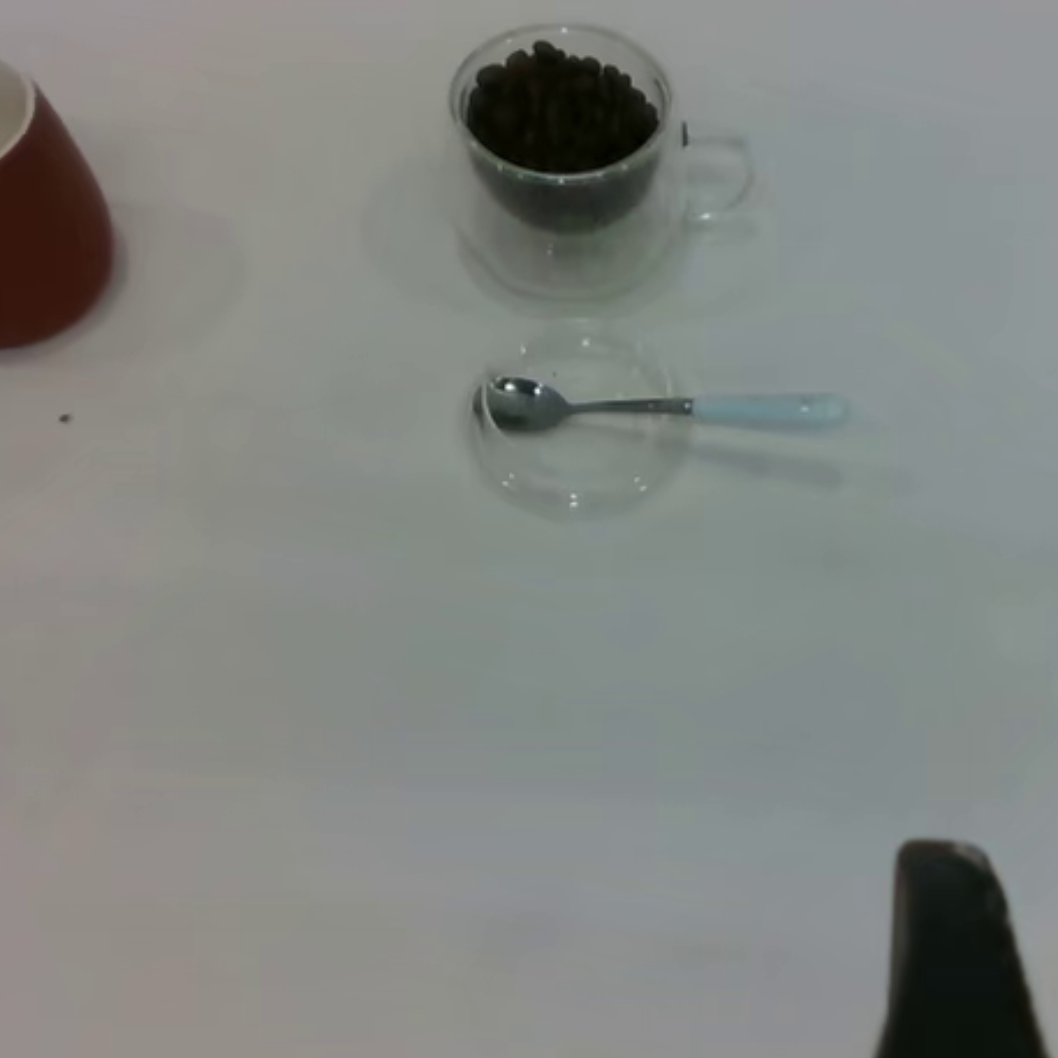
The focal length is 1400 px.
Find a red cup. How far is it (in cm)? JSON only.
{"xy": [24, 209], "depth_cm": 51.8}
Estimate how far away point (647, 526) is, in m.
0.537
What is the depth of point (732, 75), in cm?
65.9
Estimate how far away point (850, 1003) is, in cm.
45.2
